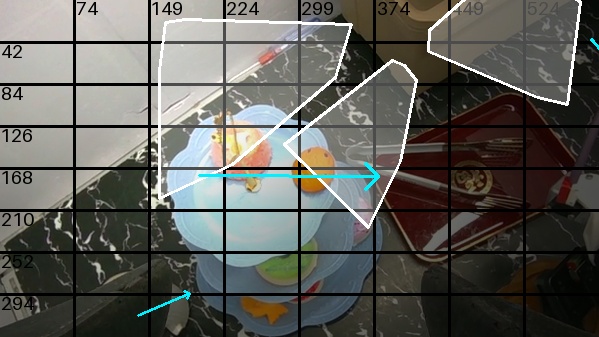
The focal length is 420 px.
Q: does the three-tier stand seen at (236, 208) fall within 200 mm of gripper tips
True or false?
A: False.
